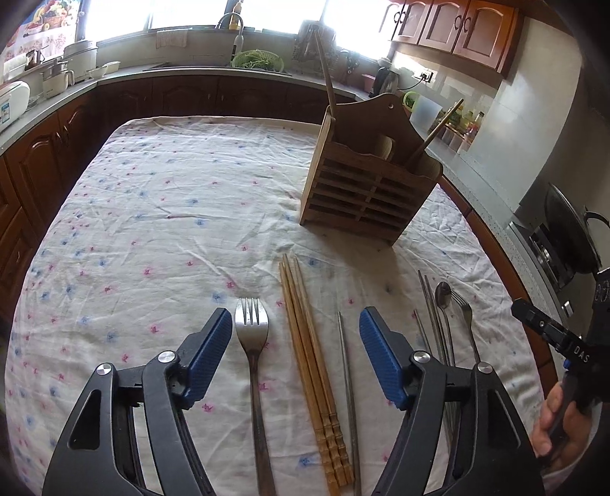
What distance is the tablecloth at <153, 214> from the camera at?
Options: 25.1 cm | 37.1 cm
25.1 cm
Farther one, the fork at <252, 336> or the wooden utensil holder at <366, 191>?
Options: the fork | the wooden utensil holder
the wooden utensil holder
At what distance from the camera does the point at <348, 78> appear?
Options: 233.5 cm | 126.8 cm | 430.1 cm | 68.8 cm
126.8 cm
